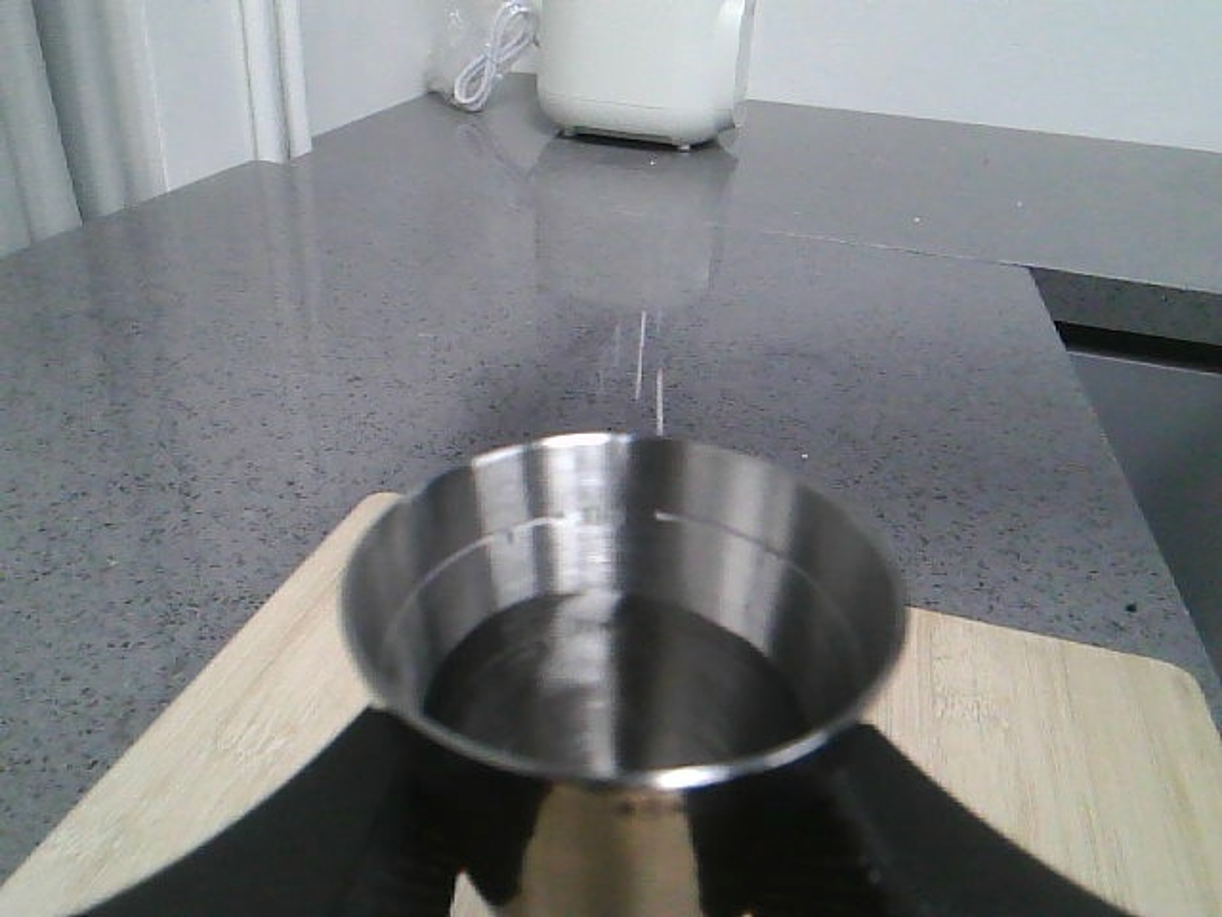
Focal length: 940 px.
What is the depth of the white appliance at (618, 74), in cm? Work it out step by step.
Real span ≈ 20.6 cm
Opposite edges: (539, 74), (745, 74)
Span in the image = 745 - 539 = 206 px
Depth = focal length · real span / span in the image = 940 · 20.6 / 206 = 94.0 cm
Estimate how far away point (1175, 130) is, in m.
1.165
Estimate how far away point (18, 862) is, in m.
0.225
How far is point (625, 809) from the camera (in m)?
0.063
